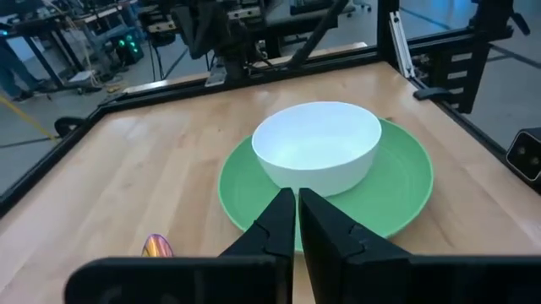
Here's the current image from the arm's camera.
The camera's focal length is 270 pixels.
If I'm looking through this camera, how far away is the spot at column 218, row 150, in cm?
About 47.7 centimeters
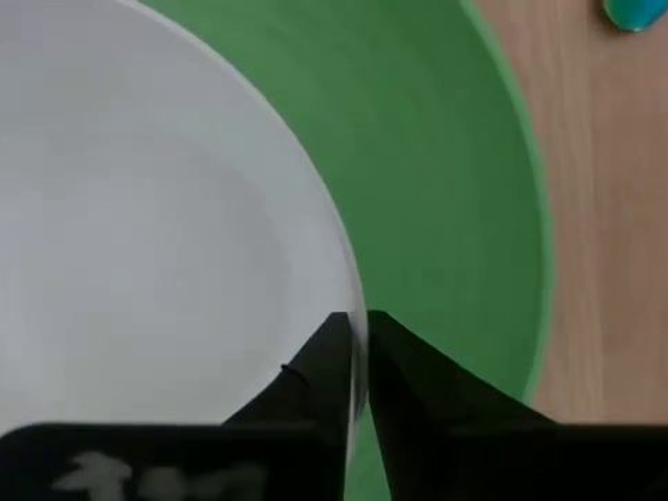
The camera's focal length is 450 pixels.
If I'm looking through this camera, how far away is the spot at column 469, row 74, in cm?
About 13.9 centimeters
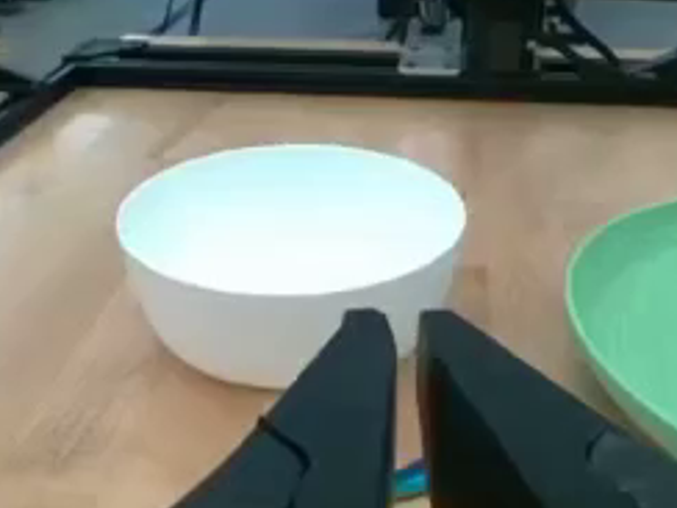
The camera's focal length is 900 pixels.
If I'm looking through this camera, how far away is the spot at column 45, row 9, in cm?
About 441.7 centimeters
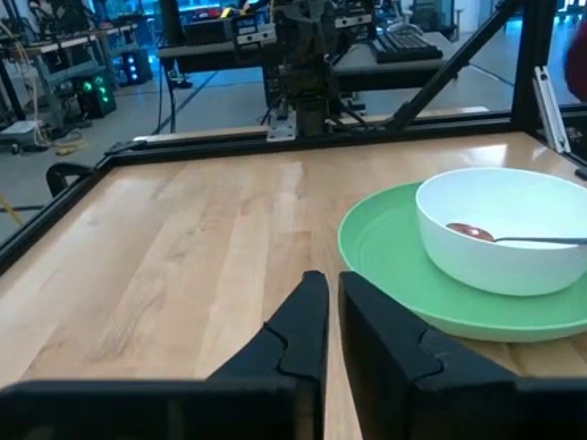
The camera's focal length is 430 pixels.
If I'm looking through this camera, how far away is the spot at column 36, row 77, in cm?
About 398.0 centimeters
